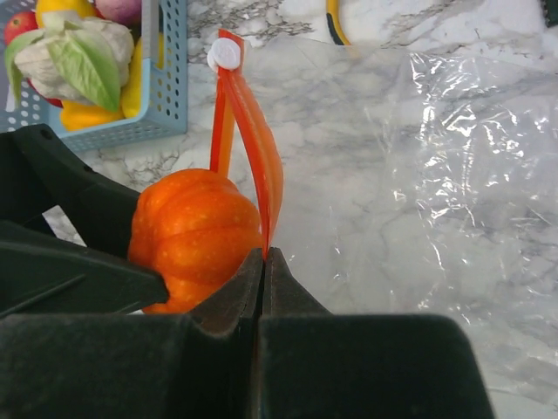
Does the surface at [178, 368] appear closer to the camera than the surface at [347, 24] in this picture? Yes
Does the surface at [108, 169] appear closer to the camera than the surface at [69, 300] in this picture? No
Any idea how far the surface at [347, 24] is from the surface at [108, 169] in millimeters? It's about 364 millimeters.
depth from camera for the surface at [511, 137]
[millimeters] Close to 293 millimeters.
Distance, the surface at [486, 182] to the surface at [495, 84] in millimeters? Around 88 millimeters.
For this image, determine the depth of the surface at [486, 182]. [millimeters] Approximately 298 millimeters.
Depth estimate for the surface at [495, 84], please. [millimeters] Roughly 299 millimeters.
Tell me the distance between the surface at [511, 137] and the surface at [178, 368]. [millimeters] About 342 millimeters, straight-line.
